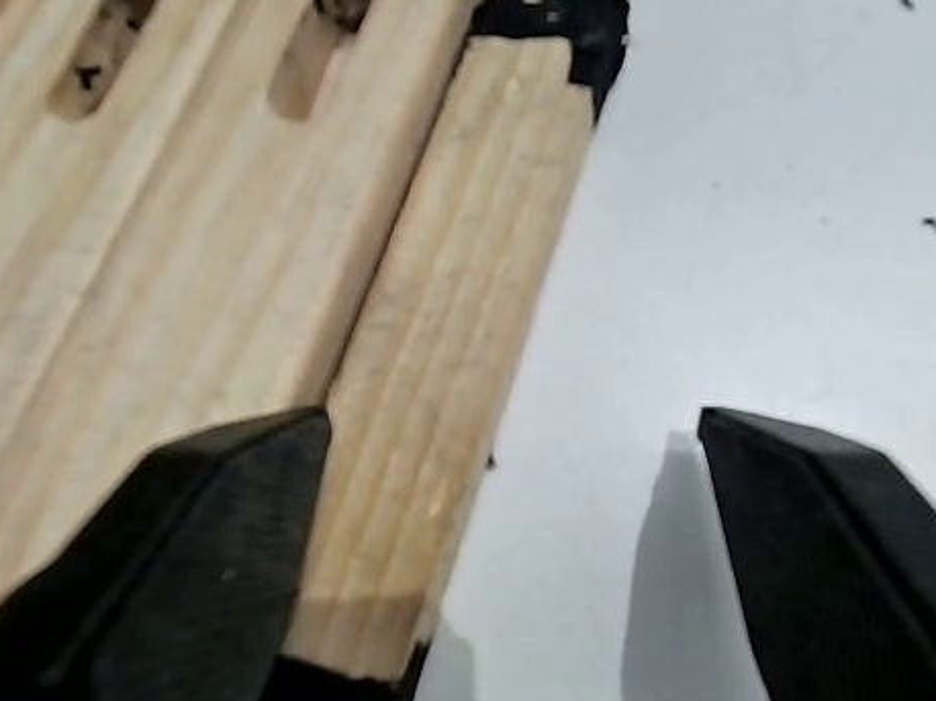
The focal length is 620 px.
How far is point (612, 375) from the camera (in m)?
0.111
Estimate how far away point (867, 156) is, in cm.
11.8
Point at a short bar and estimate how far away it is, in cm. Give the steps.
Pixel: (444, 356)
Endpoints: (342, 360), (502, 411)
Size in pixels = √((502 − 342)² + (411 − 360)²) = 168 px
True size ≈ 2.9 cm
Distance from the camera = focal length × true size / size in pixels = 620 × 2.9 / 168 = 10.7 cm
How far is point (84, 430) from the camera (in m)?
0.100
